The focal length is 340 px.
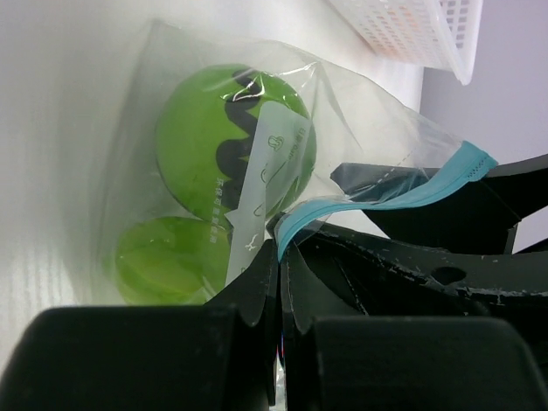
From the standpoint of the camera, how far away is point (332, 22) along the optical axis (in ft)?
1.08

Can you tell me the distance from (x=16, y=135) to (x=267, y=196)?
0.345ft

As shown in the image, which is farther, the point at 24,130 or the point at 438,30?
the point at 438,30

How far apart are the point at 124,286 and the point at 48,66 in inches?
4.09

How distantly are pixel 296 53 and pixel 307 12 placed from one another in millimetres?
41

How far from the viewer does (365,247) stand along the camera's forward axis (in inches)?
4.88

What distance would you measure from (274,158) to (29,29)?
0.366ft

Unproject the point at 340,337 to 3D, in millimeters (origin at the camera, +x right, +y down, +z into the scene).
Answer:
(6, 13, 32)

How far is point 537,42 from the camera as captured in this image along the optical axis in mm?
542

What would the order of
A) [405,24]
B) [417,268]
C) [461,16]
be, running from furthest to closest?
[461,16] > [405,24] > [417,268]

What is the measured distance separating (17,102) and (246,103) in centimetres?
9.2

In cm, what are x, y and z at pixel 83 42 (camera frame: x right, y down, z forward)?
(-8.6, -7.3, 15.2)

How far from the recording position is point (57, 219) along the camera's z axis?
0.502 feet

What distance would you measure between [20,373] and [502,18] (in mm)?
752

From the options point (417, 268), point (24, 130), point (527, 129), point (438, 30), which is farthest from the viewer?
point (527, 129)

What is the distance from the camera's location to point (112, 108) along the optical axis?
0.17 m

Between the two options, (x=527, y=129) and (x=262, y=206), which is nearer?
(x=262, y=206)

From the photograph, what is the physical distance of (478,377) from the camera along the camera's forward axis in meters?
0.03

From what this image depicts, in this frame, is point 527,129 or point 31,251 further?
point 527,129

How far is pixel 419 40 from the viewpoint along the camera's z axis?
0.31 m

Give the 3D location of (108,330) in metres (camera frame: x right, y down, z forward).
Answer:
(-0.016, 0.012, 0.033)

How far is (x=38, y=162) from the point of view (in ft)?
0.47

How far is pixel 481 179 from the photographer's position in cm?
15.5
